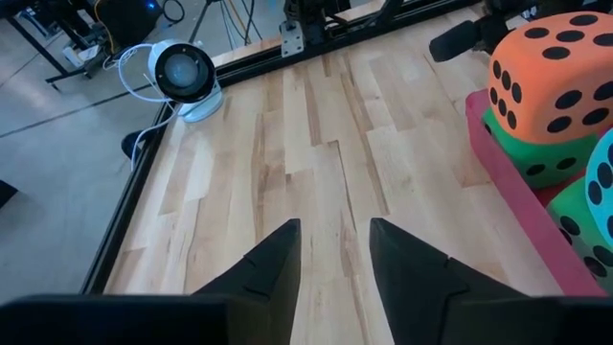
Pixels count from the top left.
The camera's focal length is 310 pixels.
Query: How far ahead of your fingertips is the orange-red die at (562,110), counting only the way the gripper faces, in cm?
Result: It's 11.9 cm.
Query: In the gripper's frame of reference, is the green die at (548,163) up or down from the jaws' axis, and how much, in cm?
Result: Move 2.7 cm down.
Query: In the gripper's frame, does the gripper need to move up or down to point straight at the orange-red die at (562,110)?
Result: The gripper should go up.
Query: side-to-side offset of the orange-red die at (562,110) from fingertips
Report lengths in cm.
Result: Best guess: 16.5 cm right.
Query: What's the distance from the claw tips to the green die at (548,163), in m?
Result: The green die at (548,163) is 0.260 m away.
